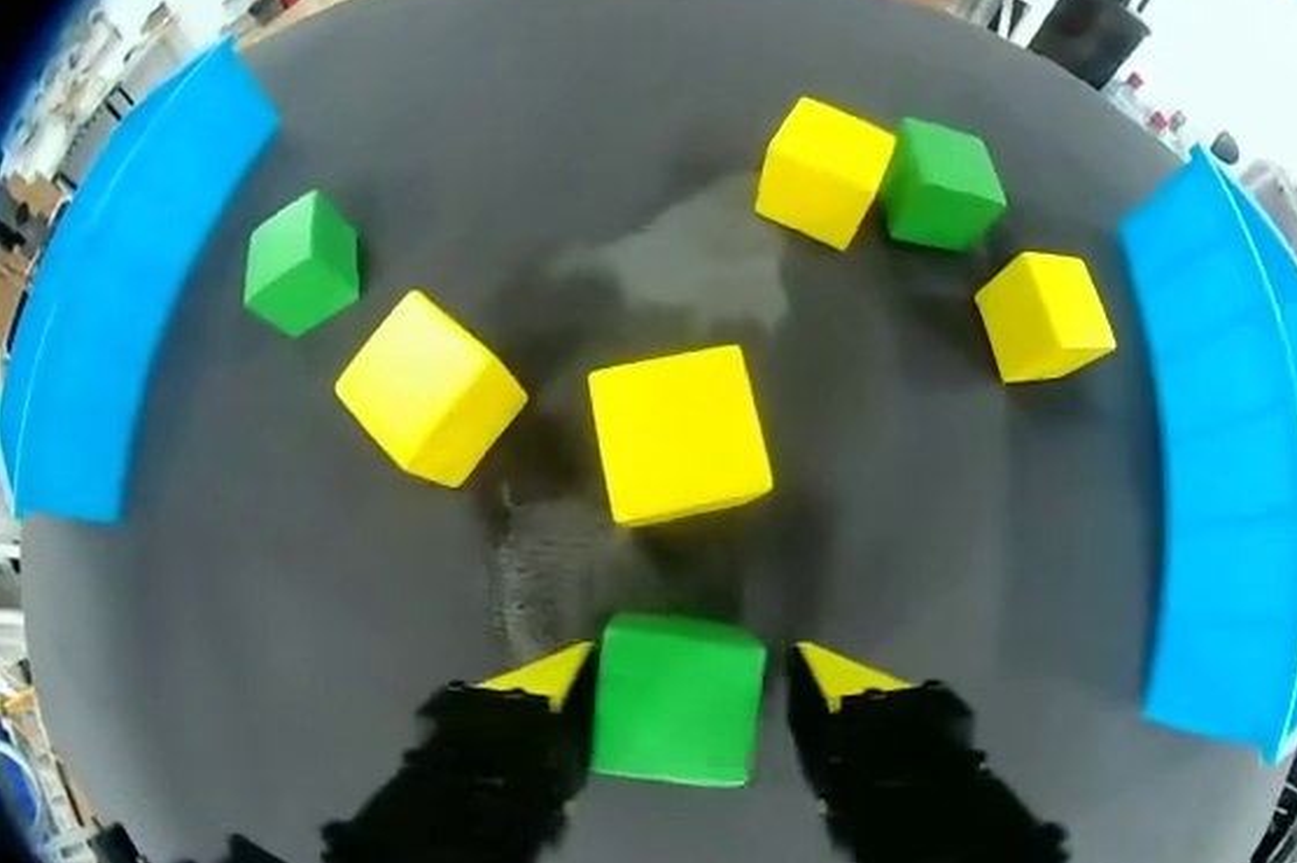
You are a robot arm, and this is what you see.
If this image loads line by line from the bottom up, which of the yellow cube @ (679, 430) or the green cube @ (679, 703) appears on screen first? -> the green cube
A scan reads the image's pixels row by row starting from the bottom. Which does it reach first, the green cube @ (679, 703) or the yellow cube @ (679, 430)? -> the green cube
